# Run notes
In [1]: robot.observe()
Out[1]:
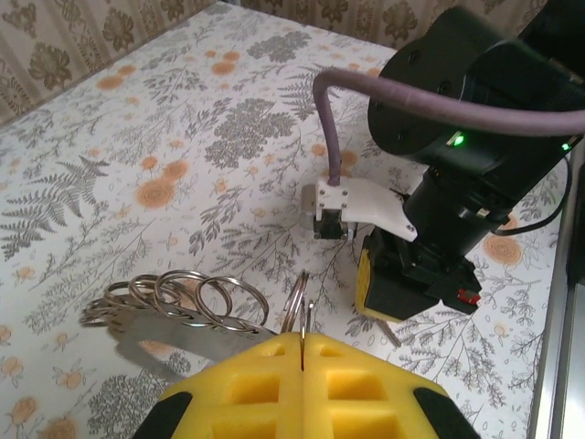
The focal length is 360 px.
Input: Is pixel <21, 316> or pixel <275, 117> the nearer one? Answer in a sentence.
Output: Pixel <21, 316> is nearer.
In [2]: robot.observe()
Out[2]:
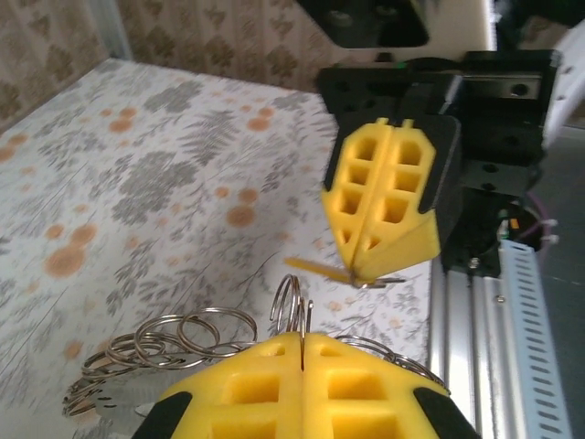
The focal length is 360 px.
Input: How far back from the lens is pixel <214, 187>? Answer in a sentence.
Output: The depth is 523 mm.
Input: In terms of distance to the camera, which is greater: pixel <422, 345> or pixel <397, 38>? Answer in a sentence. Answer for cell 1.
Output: I'd go with pixel <397, 38>.
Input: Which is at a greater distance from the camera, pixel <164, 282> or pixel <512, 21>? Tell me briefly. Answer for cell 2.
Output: Pixel <164, 282>, by depth.
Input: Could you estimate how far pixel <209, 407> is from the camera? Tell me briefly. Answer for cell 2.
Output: Depth: 60 mm.
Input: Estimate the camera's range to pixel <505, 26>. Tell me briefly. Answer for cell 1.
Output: 586 mm from the camera.
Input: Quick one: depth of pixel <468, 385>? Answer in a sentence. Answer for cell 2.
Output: That's 352 mm.
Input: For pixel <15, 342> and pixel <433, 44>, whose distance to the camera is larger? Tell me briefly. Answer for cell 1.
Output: pixel <15, 342>
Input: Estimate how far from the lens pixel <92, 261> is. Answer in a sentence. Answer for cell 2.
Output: It's about 432 mm away.
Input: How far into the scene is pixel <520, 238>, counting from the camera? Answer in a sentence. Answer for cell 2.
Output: That's 482 mm.
